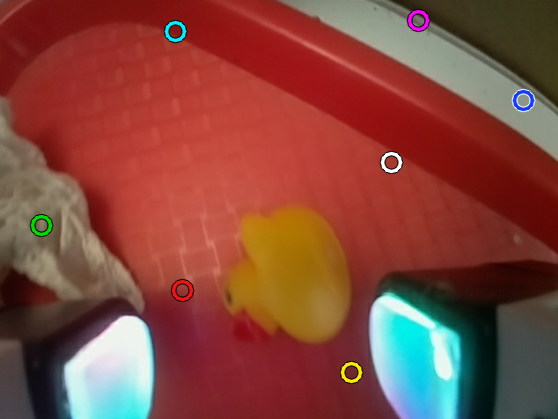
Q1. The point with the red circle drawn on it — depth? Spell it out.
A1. Nine centimetres.

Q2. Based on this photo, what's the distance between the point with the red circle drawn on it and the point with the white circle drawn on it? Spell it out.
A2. Eight centimetres.

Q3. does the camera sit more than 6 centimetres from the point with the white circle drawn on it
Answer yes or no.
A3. Yes.

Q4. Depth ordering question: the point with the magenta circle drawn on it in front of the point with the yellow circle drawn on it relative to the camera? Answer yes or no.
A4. No.

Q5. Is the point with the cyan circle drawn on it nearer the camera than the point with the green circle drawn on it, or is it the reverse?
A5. The point with the green circle drawn on it.

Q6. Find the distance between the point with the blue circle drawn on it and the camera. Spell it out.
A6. Eleven centimetres.

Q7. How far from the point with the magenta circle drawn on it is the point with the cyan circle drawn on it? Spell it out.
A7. Nine centimetres.

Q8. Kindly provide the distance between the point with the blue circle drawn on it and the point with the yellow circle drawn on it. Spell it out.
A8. Twelve centimetres.

